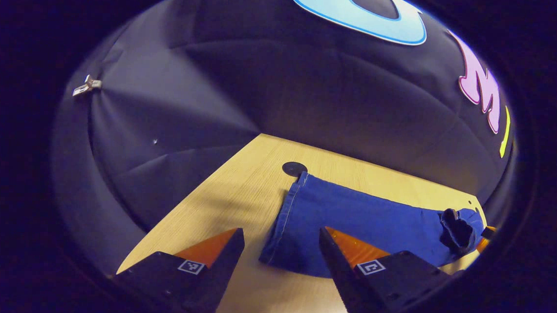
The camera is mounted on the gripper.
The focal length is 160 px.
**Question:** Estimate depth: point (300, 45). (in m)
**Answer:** 0.223 m

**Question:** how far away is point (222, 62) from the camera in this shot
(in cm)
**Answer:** 29.4 cm

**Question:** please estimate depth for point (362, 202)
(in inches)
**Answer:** 10.1 in

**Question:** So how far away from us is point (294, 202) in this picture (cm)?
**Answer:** 24.6 cm

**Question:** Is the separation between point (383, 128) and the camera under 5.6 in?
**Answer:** Nope

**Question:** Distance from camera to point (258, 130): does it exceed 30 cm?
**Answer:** Yep

